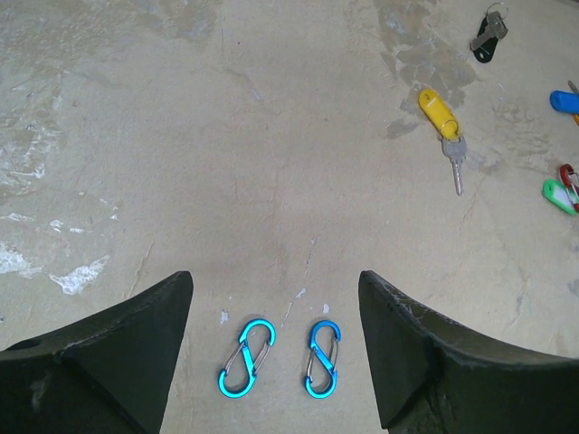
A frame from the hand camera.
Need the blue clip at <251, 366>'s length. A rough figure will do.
51 millimetres
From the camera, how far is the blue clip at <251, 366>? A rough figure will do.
224 millimetres
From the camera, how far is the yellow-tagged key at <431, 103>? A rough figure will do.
289 millimetres
